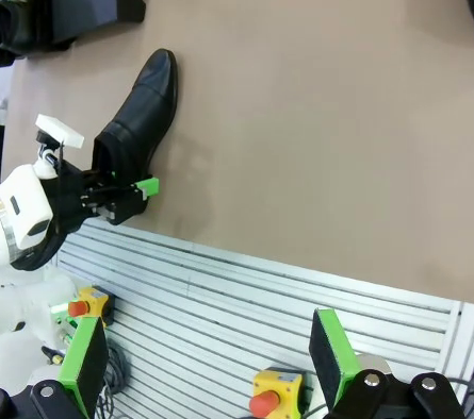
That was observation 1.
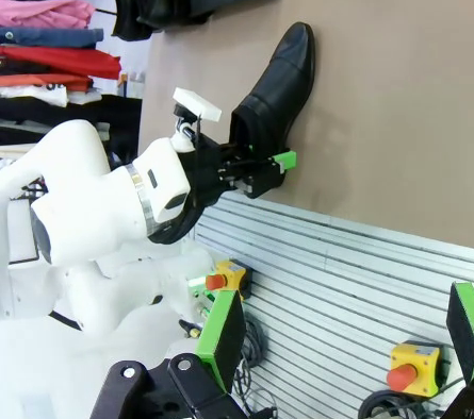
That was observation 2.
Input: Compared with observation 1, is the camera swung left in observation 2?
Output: Yes
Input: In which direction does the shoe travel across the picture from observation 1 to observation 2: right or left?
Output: Right
